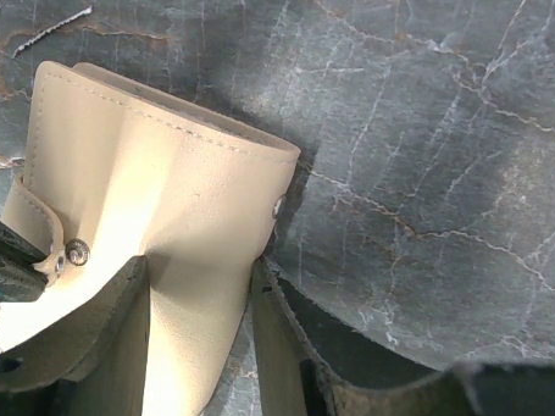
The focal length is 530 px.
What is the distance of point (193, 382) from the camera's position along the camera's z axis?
0.509ft

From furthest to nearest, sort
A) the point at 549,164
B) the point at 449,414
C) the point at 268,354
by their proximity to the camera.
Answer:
the point at 549,164, the point at 268,354, the point at 449,414

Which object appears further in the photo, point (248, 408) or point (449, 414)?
point (248, 408)

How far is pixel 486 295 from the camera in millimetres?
138

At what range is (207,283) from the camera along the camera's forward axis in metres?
0.142

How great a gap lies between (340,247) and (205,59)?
0.063m

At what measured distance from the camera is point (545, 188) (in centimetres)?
12.9

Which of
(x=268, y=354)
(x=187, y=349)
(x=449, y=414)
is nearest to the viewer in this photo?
(x=449, y=414)

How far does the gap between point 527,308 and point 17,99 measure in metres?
0.161

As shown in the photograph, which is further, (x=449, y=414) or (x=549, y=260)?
(x=549, y=260)

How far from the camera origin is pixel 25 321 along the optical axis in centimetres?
16.7

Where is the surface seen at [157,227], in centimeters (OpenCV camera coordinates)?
(-3.3, 0.5, 14.0)

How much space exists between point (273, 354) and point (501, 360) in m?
0.071

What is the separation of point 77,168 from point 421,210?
93mm

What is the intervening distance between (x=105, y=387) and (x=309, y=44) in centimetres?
9.7

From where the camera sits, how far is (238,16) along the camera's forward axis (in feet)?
0.456

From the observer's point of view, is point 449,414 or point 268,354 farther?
point 268,354

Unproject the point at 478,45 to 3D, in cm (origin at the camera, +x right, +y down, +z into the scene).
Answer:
(4.5, -3.7, 12.6)

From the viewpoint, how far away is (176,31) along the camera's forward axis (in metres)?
0.144

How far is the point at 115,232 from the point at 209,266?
0.098 ft

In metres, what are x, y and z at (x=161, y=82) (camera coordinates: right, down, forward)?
(-0.034, -0.036, 0.149)

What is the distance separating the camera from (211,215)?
13.4cm

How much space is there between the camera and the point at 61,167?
0.145 m
